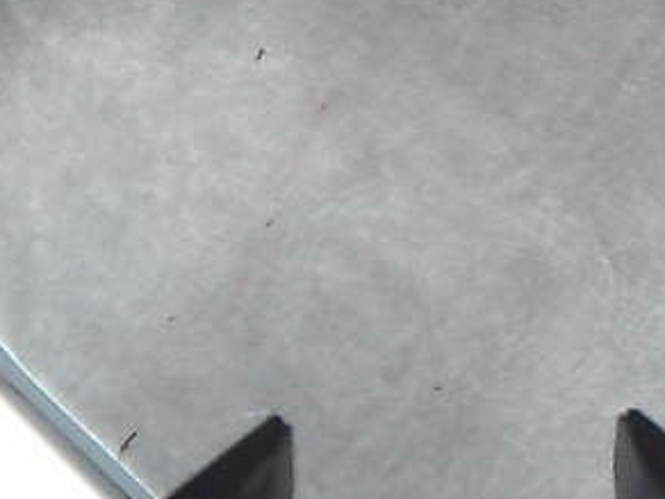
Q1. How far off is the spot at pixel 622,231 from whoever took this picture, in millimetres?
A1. 320 mm

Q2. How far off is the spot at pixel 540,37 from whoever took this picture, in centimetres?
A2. 36.1 cm

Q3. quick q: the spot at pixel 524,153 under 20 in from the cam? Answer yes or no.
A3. Yes

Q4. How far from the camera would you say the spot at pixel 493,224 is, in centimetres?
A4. 34.2 cm

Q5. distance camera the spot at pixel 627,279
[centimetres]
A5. 31.3 cm

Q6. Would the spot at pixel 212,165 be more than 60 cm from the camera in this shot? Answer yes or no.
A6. No

